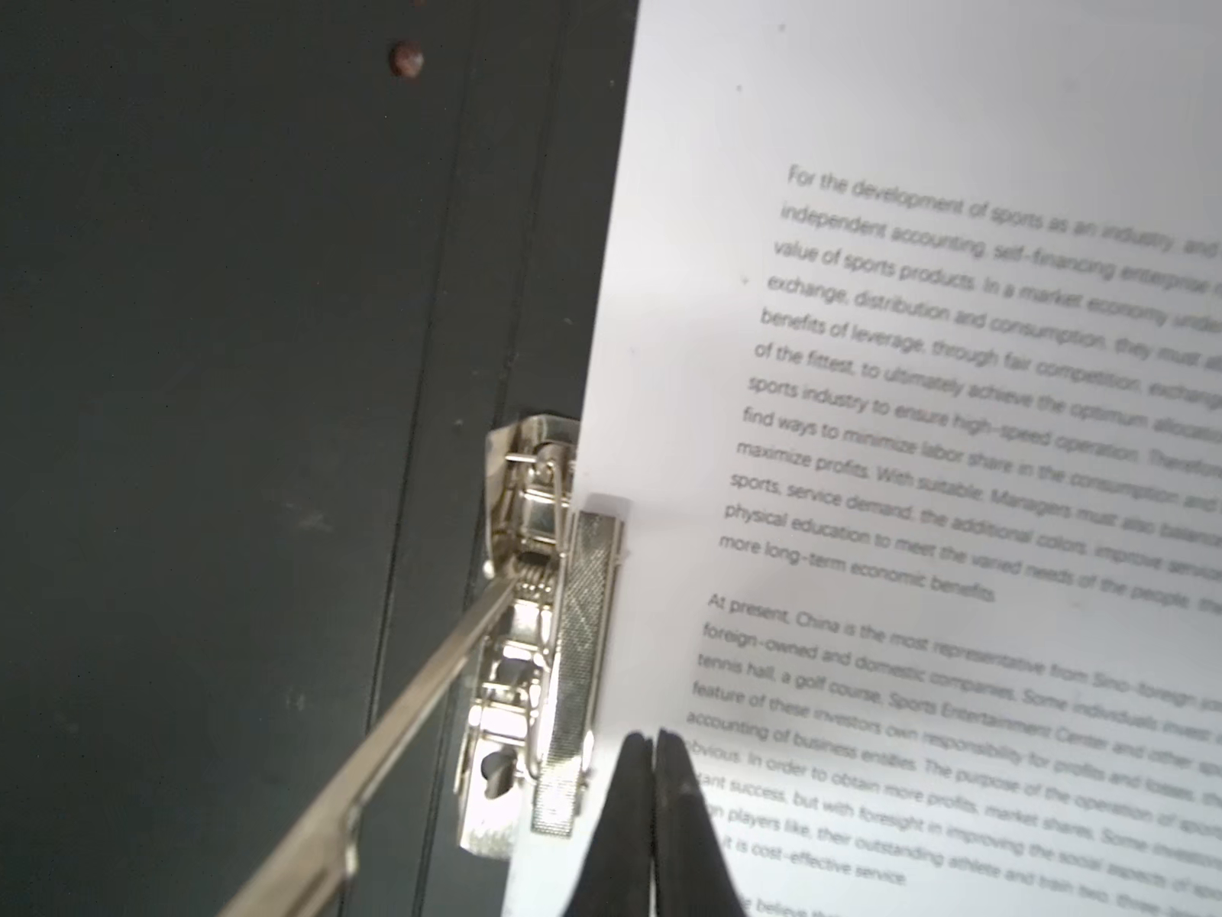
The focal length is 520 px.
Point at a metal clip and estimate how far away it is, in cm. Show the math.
Position in the image: (551, 545)
Endpoints: (523, 812), (561, 417)
Size in the image = √((561 − 523)² + (812 − 417)²) = 397 px
Physical size ≈ 8.6 cm
Distance = focal length × physical size / size in the image = 520 × 8.6 / 397 = 11.3 cm
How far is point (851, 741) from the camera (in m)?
0.114
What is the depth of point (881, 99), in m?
0.105
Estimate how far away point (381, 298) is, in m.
0.116
